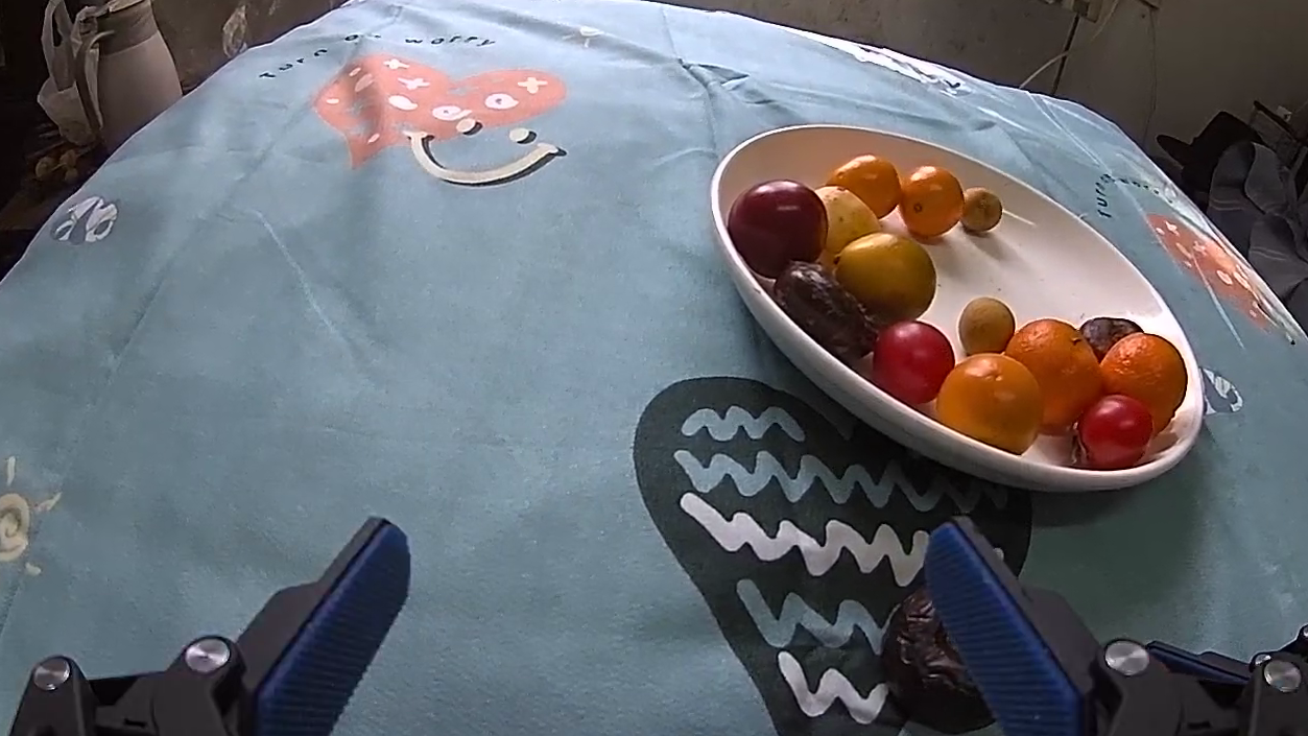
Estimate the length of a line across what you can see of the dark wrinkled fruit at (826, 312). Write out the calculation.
Physical span ≈ 4.1 cm
Endpoints: (785, 270), (867, 353)
Span in the image = √((867 − 785)² + (353 − 270)²) = 117 px
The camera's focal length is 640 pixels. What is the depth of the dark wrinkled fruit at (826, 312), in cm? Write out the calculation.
Depth = focal length × physical span / span in the image = 640 × 4.1 / 117 = 22.4 cm
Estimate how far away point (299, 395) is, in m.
0.183
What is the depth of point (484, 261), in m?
0.245
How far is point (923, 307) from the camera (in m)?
0.238
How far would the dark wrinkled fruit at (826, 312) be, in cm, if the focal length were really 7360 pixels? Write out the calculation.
Depth = focal length × physical span / span in the image = 7360 × 4.1 / 117 = 257.9 cm
